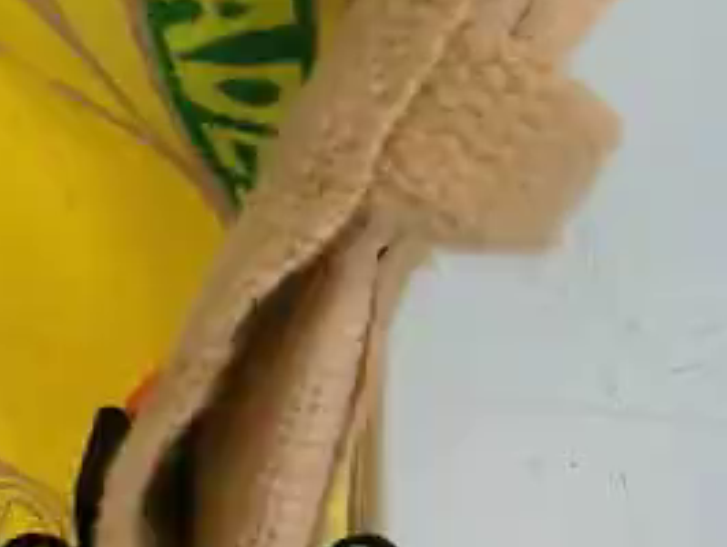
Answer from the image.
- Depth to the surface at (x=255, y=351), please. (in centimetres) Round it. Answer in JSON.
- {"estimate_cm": 8}
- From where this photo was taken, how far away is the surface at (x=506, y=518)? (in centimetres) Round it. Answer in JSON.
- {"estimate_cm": 41}
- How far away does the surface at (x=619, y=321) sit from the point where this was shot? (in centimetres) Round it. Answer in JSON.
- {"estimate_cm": 43}
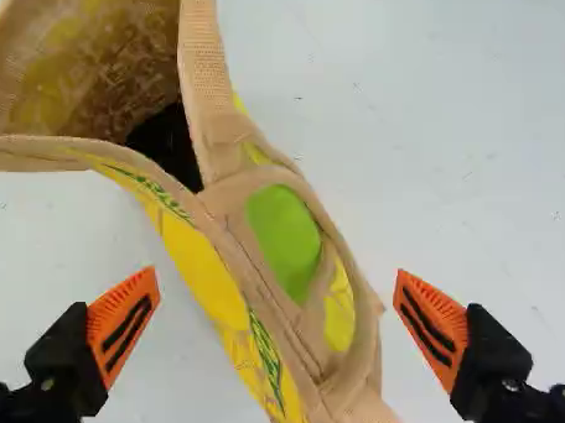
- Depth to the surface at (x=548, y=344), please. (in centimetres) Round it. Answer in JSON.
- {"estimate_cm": 47}
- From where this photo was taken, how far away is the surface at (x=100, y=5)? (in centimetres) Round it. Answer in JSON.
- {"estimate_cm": 18}
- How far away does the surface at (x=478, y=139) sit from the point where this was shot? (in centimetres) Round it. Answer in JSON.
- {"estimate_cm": 47}
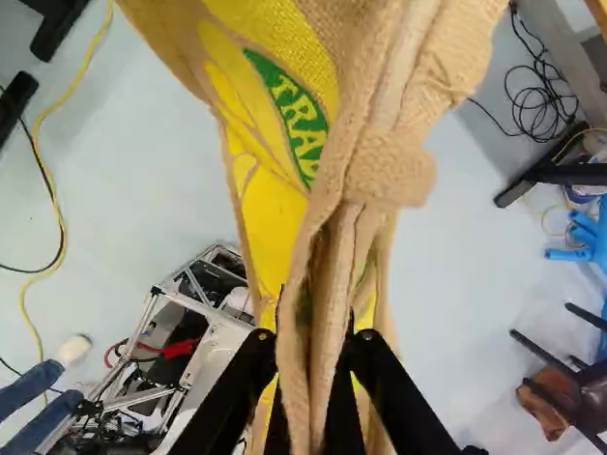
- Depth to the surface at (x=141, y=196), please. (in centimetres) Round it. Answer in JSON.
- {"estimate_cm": 112}
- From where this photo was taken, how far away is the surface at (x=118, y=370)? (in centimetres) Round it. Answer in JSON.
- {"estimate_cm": 64}
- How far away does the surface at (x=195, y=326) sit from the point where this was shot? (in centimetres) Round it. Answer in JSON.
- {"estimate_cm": 74}
